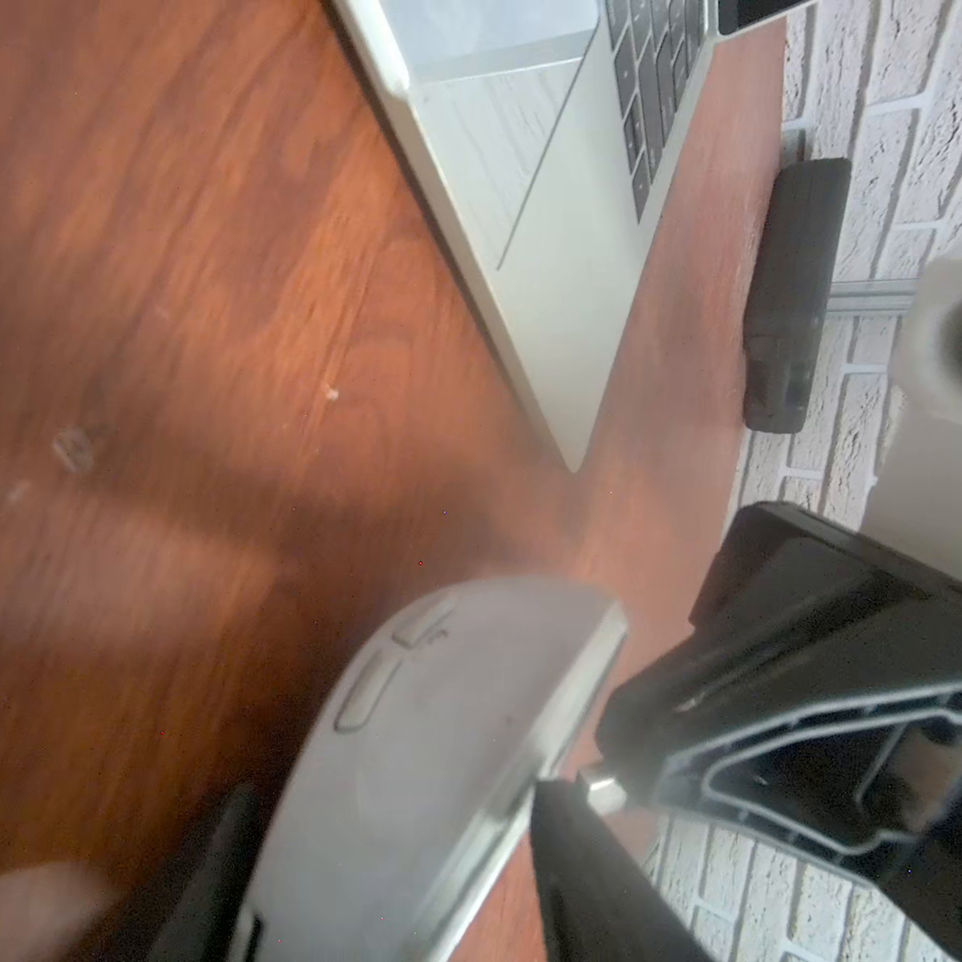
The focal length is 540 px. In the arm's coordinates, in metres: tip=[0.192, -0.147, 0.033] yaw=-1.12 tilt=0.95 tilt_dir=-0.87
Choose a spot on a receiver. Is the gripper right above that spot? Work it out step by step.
Receiver: pixel (607, 790)
Going straight down, the gripper lands at: (309, 745)
Gap right in the image ≈ 0.040 m
Gap up in the image ≈ -0.014 m
Image right, in the arm's axes = (cos(yaw), sin(yaw)) = (cos(-1.12), sin(-1.12)) = (0.436, -0.900)
Image up, in the arm's axes = (-sin(yaw), cos(yaw)) = (0.900, 0.436)
Move = gap right × image right + gap up × image up = 0.040 × (0.436, -0.900) + (-0.014) × (0.900, 0.436) = (0.005, -0.042) m
New position = tip + move = (0.192, -0.147) + (0.005, -0.042) = (0.197, -0.189) m
Length of the move = √(0.005² + (-0.042)²) = 0.042 m
Lined up (within 0.02 m)? 0.042 ≥ 0.02, so no
